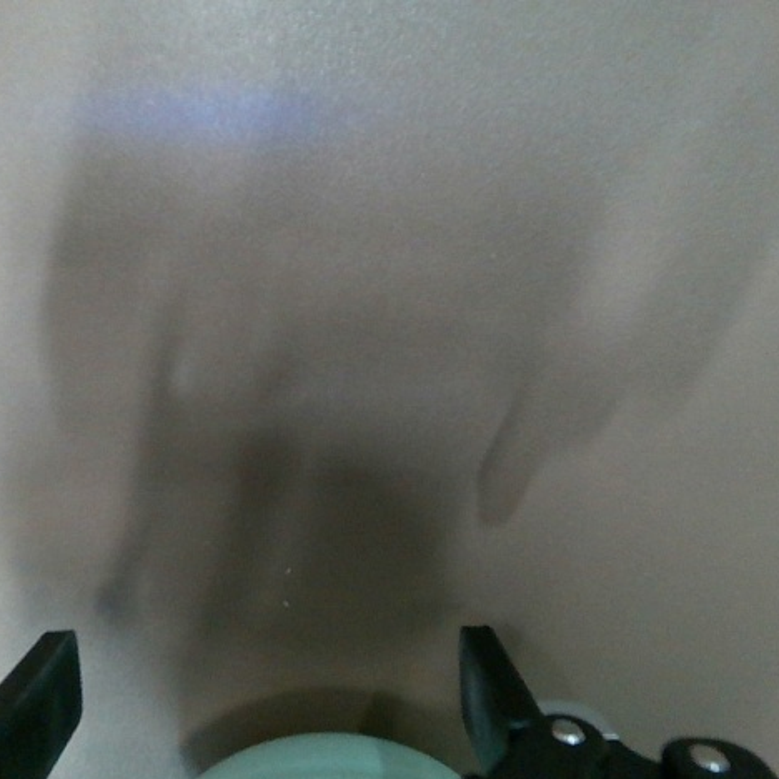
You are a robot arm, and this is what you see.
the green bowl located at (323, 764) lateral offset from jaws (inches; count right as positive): +0.5
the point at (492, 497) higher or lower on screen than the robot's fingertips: higher
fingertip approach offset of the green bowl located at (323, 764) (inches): 0.6
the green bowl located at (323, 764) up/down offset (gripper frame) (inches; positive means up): -1.8
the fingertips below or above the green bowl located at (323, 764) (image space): above
